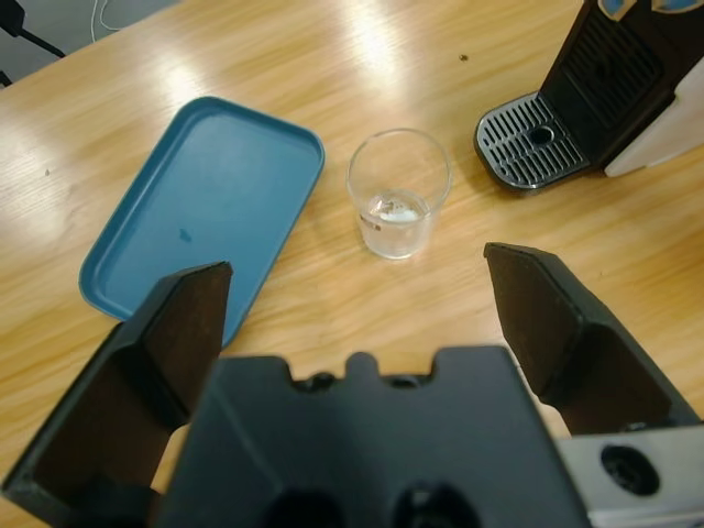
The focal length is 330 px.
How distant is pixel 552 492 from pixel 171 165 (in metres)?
0.398

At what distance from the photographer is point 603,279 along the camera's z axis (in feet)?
0.896

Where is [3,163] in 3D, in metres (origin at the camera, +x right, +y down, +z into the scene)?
(-0.411, -0.141, 0.360)

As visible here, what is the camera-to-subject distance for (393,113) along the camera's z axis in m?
0.329

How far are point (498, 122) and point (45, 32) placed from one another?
229.4cm

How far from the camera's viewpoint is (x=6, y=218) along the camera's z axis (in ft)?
1.126

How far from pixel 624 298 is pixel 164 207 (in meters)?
0.427

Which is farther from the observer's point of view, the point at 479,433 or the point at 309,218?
the point at 309,218

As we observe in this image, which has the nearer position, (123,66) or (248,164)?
(248,164)

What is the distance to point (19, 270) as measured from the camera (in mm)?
327

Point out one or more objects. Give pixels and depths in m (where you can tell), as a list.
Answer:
- empty glass [399,193]
- blue tray [205,215]: 0.320 m
- drip grate [531,143]: 0.280 m

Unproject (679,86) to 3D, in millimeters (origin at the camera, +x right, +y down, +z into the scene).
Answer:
(188, -117, 184)

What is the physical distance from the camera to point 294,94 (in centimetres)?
34.5

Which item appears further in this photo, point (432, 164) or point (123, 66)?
point (123, 66)

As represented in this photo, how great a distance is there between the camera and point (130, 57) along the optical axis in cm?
37.7

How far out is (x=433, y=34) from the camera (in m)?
0.347

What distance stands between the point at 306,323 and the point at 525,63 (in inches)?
13.38

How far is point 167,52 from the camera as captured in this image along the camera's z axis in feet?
1.227
